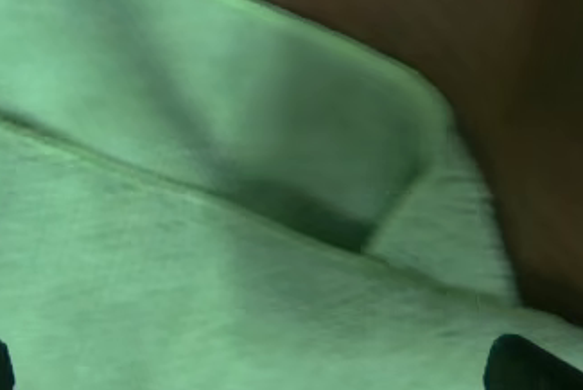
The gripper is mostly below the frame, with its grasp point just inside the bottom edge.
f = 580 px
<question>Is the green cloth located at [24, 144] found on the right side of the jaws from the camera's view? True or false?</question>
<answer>false</answer>
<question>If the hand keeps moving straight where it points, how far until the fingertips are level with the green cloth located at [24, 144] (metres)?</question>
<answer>roughly 0.076 metres</answer>
